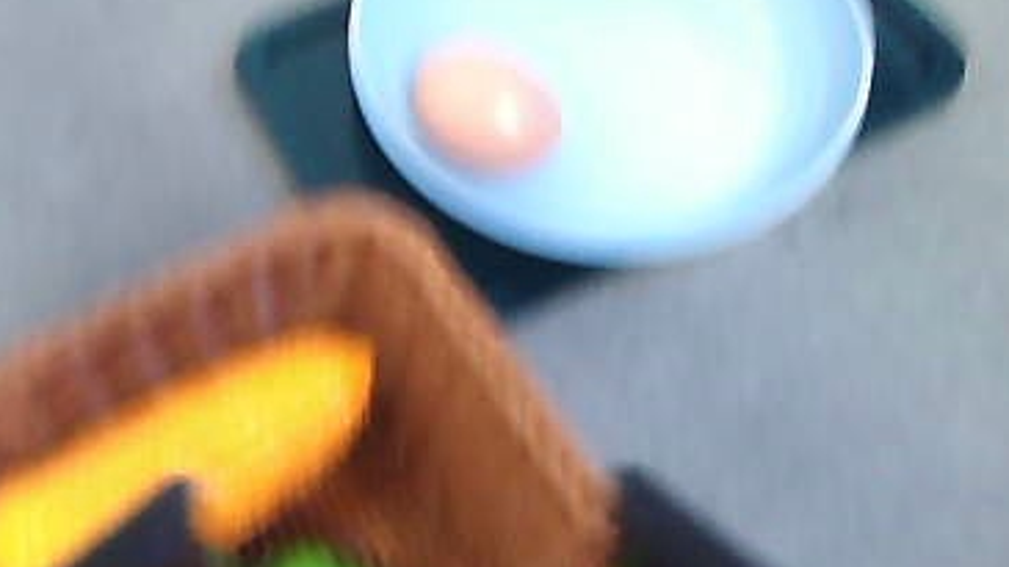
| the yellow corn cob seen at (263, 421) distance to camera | 38.6 centimeters |
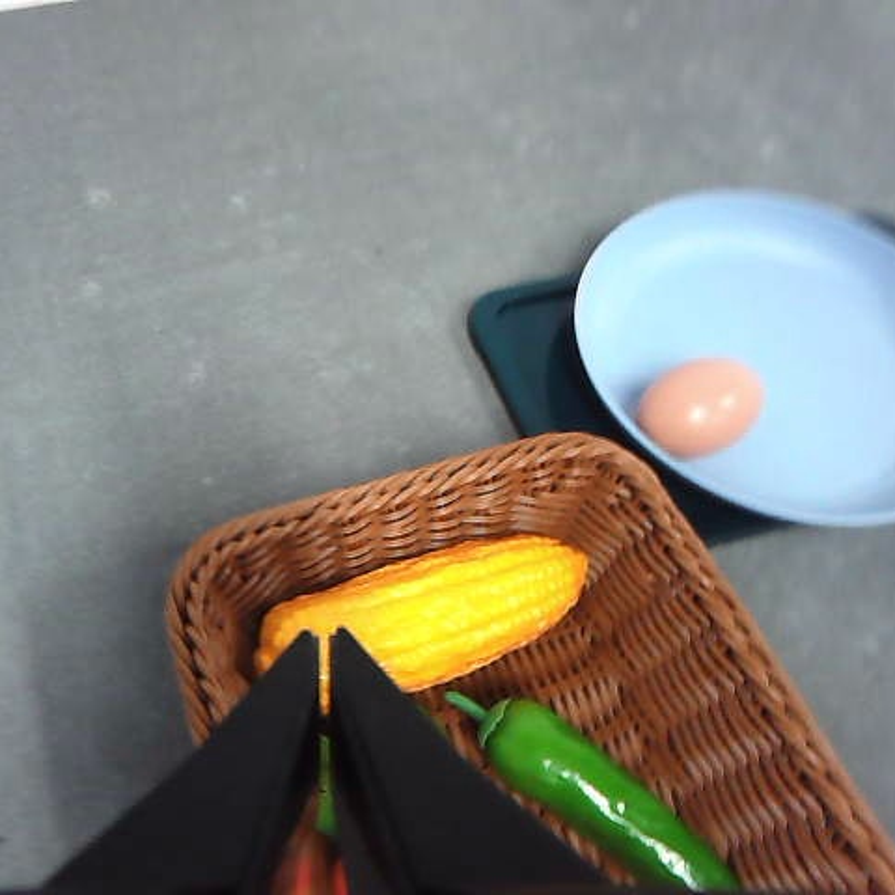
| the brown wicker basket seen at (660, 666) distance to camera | 33.2 centimeters |
